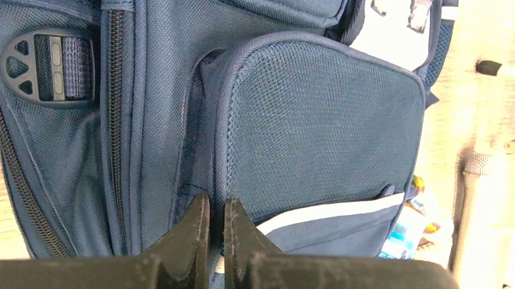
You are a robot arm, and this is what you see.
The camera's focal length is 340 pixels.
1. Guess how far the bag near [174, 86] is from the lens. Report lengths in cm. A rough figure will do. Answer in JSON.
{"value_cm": 15}
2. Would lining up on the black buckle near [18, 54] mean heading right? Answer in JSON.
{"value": false}
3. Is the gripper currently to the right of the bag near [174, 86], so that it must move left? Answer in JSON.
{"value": true}
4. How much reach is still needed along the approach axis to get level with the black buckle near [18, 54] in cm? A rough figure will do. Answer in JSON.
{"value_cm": 4}
